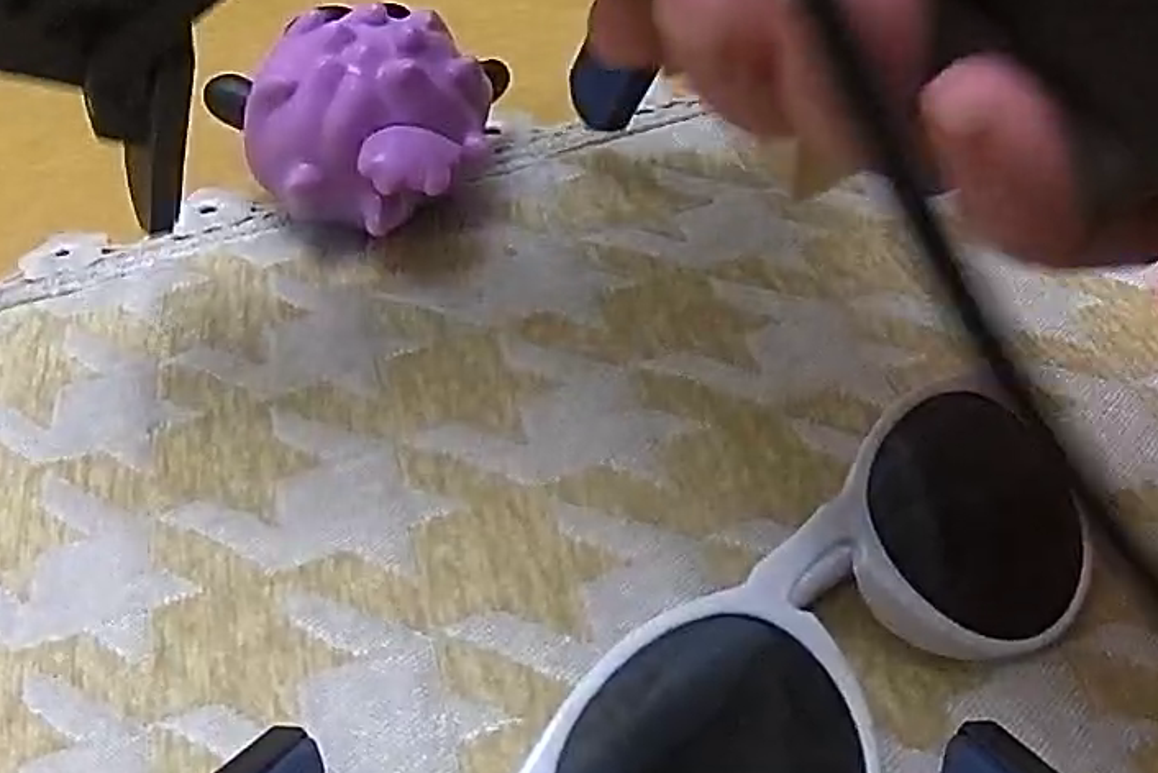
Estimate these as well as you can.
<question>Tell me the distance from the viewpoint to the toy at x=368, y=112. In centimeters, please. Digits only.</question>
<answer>23.1</answer>
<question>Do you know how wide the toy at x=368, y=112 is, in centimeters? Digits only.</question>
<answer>4.9</answer>
